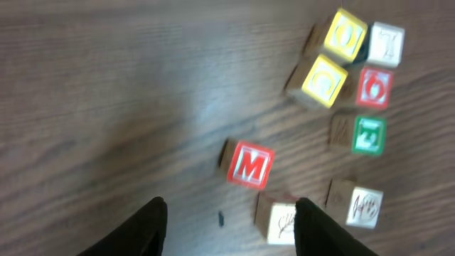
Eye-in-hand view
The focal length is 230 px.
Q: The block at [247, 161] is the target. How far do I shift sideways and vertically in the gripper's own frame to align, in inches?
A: right by 0.6 inches / down by 0.9 inches
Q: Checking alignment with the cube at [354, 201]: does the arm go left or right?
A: right
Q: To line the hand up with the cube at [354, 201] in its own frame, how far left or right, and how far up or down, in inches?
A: right by 4.1 inches / down by 2.6 inches
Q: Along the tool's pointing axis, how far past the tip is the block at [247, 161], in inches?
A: 2.7 inches
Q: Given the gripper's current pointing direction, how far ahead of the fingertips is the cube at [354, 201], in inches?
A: 2.9 inches
